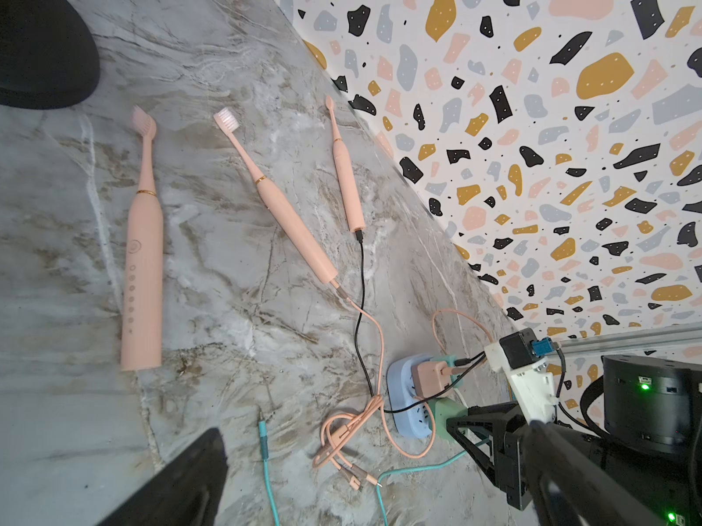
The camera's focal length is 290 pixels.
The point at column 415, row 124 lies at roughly 21.8 in from the camera.
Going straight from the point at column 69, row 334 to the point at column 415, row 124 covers 21.5 in.
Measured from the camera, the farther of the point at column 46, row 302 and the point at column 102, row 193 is the point at column 102, row 193.
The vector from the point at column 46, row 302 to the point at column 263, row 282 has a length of 6.2 in.
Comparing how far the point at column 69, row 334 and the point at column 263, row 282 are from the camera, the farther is the point at column 263, row 282.
